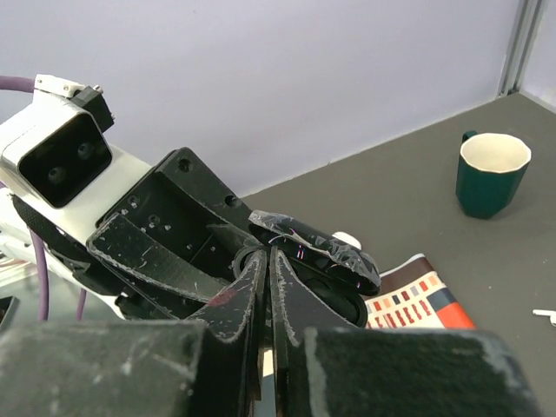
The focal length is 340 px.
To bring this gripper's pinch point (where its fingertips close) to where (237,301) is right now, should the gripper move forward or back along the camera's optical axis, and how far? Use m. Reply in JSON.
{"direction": "back", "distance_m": 0.060}

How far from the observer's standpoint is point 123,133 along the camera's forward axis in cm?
59.7

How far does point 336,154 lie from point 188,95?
339mm

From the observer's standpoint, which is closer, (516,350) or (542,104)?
(516,350)

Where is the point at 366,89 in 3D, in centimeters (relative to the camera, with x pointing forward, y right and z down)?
(66.6, 17.3, -23.8)

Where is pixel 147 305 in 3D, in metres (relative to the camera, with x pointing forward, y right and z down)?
(0.386, -0.149, 0.107)

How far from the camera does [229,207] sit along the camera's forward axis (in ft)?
0.620

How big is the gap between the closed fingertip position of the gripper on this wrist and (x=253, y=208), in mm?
520

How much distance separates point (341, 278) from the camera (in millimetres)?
150

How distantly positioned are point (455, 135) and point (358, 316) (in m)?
0.635

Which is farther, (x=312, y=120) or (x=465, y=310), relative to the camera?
(x=312, y=120)

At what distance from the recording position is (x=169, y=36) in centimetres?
51.2

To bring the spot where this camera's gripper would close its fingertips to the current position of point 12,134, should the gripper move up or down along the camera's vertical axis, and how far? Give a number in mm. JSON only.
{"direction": "up", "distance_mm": 54}

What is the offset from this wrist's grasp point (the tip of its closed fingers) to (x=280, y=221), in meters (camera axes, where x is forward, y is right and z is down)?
(0.004, 0.005, -0.015)

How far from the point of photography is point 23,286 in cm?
67.9

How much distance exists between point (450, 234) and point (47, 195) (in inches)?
20.76

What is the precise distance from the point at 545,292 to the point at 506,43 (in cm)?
52.0

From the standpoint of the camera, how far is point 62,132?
0.502ft

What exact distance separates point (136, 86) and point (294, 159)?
0.335 meters

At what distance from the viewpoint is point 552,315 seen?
41.4 centimetres

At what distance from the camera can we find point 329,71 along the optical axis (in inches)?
24.41

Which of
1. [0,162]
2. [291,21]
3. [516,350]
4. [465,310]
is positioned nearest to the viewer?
[0,162]

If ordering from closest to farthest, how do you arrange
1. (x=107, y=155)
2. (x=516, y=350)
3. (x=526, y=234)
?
1. (x=107, y=155)
2. (x=516, y=350)
3. (x=526, y=234)

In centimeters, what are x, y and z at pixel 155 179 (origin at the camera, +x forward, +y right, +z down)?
(18.8, -6.8, -1.8)

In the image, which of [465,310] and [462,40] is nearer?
[465,310]

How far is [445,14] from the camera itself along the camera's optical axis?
23.81 inches

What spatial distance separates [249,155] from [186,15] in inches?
10.88
